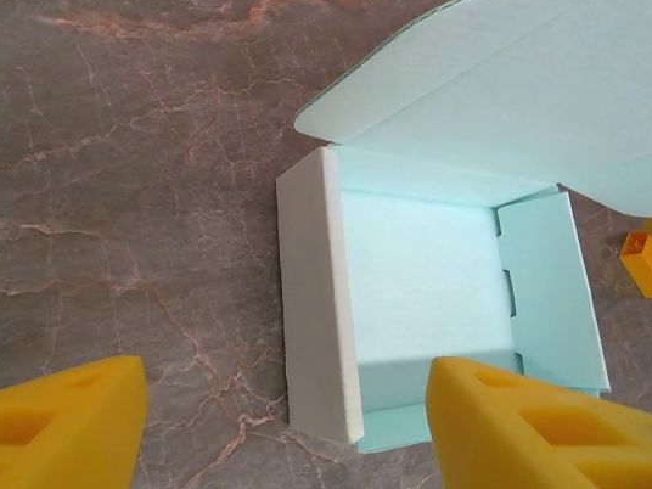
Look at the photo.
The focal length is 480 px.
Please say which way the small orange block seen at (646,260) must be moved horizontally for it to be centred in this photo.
left

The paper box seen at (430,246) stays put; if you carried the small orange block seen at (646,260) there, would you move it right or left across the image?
left

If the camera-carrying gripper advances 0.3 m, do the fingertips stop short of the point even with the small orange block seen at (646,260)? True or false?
false

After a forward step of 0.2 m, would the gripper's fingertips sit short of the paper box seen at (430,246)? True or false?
false

